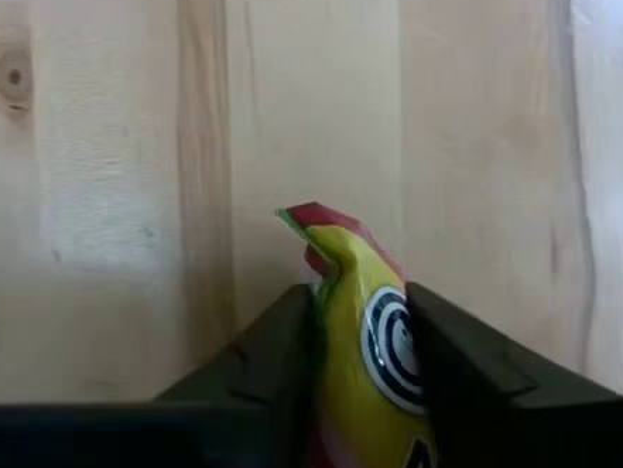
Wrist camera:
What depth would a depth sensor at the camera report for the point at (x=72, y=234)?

11 centimetres

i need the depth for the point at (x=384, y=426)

8 centimetres

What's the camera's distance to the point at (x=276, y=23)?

11 centimetres

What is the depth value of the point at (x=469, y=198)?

12 centimetres

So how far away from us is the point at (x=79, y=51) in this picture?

11 centimetres

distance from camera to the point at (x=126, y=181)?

11 centimetres

